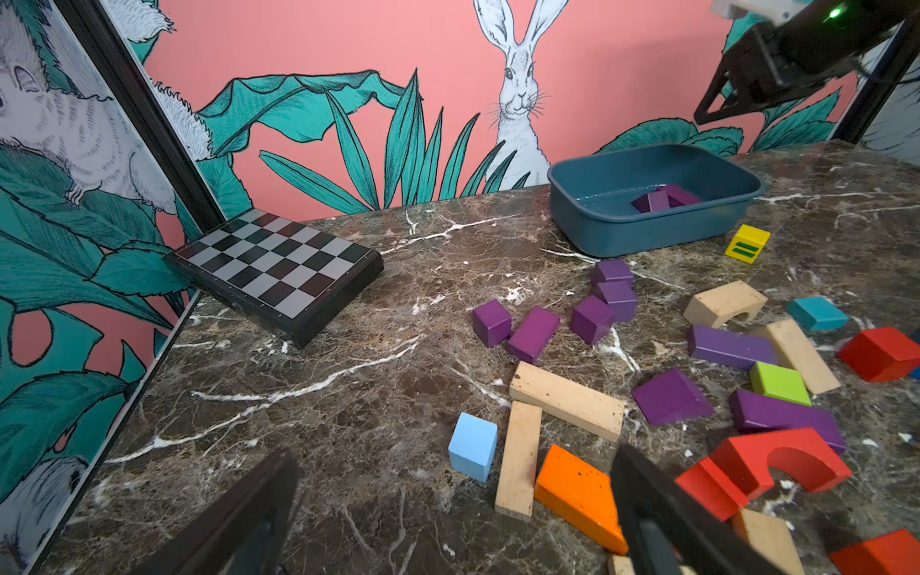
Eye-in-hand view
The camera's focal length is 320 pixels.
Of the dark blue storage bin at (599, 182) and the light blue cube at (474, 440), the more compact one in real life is the light blue cube.
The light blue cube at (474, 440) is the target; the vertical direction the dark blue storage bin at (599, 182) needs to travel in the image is down.
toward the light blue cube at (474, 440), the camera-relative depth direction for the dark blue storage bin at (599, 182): closer
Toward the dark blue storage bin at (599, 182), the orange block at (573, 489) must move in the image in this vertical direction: up.
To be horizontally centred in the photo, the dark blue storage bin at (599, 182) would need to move left.
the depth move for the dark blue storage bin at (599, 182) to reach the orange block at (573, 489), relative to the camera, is closer
